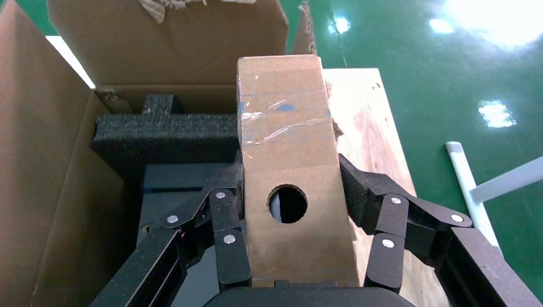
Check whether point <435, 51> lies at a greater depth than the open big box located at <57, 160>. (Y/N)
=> Y
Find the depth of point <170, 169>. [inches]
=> 18.2 in
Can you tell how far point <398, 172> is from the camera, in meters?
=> 1.111 m
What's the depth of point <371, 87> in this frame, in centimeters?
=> 127.9 cm
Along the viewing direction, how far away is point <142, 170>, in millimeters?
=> 476 mm
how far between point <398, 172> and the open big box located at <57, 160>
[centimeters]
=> 108.8 cm
